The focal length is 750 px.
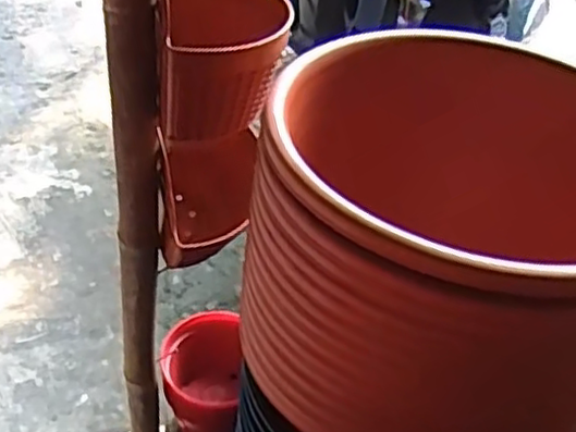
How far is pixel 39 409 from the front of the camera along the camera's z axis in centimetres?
167.5

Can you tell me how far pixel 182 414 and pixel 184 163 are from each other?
16.25 inches

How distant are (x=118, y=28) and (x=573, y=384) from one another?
47.9 centimetres

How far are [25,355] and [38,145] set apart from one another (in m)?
0.835

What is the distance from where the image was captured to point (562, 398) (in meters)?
0.522

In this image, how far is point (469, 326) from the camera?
18.43 inches

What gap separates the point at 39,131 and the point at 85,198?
0.375m

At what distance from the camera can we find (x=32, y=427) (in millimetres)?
1643

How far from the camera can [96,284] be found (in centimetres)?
201.2

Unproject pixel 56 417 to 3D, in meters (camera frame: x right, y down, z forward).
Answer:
(-0.533, 0.462, 1.663)

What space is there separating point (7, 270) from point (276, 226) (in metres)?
1.644

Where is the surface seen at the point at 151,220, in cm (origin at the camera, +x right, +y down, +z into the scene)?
(-15.7, 0.5, 85.0)

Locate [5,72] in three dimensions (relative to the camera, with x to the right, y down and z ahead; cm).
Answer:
(-102.5, -52.2, 267.1)

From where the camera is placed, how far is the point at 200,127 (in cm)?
68.5

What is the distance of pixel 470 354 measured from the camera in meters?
0.483

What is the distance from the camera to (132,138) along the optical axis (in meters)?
0.774

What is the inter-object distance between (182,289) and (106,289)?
0.690 feet

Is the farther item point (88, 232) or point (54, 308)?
point (88, 232)

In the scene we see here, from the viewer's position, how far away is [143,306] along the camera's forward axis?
92.1cm

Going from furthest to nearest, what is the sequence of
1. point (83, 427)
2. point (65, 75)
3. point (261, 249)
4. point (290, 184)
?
1. point (65, 75)
2. point (83, 427)
3. point (261, 249)
4. point (290, 184)

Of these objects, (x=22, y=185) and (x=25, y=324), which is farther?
(x=22, y=185)

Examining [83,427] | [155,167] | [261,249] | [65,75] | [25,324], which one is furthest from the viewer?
[65,75]

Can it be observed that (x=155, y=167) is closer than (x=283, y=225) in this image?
No
